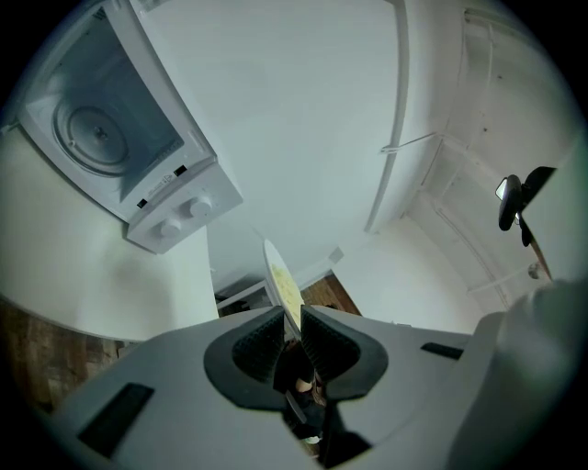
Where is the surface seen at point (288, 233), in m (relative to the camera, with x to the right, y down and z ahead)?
(-0.053, -0.030, 1.181)

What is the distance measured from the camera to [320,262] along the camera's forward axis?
2061 mm

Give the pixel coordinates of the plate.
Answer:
[280,274]

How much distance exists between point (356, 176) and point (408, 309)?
192.7 cm

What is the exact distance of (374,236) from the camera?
2121 mm

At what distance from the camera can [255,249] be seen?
1135 mm

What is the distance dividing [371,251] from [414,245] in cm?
80.5

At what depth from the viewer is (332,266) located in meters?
2.03

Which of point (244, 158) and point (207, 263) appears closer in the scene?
point (207, 263)

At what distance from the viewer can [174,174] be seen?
0.630 feet

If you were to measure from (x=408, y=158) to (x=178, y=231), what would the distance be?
5.706 feet

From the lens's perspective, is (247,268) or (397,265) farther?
(397,265)

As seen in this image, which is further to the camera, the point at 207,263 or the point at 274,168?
the point at 274,168

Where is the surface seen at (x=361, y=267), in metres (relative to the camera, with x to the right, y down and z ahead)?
(1.003, 0.456, 1.939)

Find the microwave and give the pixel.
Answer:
[111, 137]

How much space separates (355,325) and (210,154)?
298 millimetres

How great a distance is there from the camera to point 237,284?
1467mm

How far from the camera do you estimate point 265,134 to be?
1.755 ft

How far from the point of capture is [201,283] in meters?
0.39
